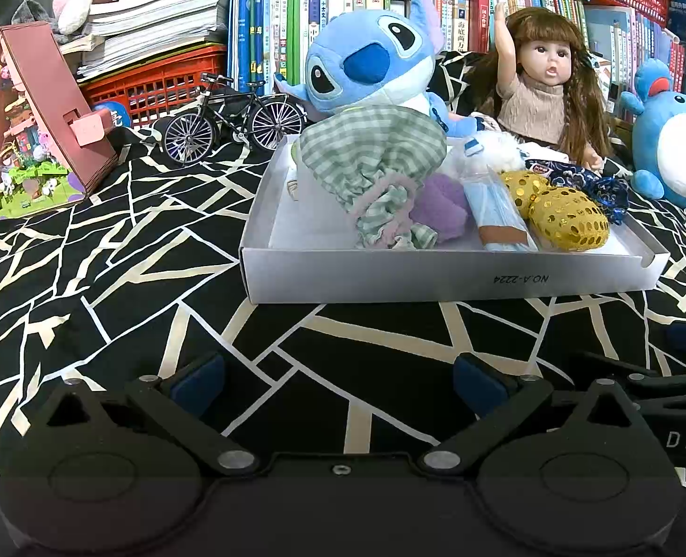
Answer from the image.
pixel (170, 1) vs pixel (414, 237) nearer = Pixel (414, 237).
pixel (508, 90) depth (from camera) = 35.6cm.
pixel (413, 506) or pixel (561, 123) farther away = Pixel (561, 123).
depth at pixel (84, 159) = 30.6cm.
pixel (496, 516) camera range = 4.2cm.
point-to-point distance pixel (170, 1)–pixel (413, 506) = 49.3cm.
